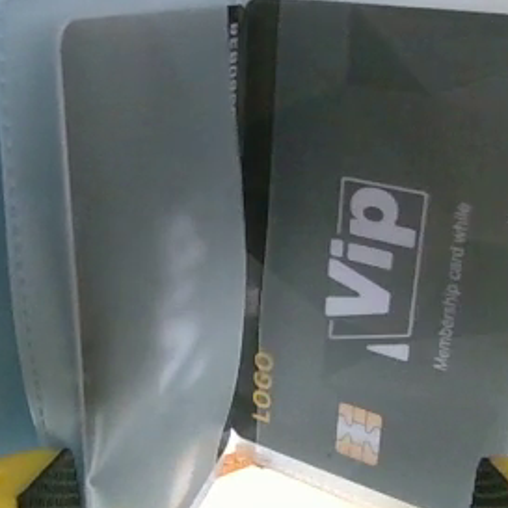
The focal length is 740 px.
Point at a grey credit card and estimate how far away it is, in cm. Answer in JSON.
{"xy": [404, 131], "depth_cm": 10.9}
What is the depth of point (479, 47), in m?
0.100
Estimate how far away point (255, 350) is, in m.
0.135
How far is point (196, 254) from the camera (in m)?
0.115
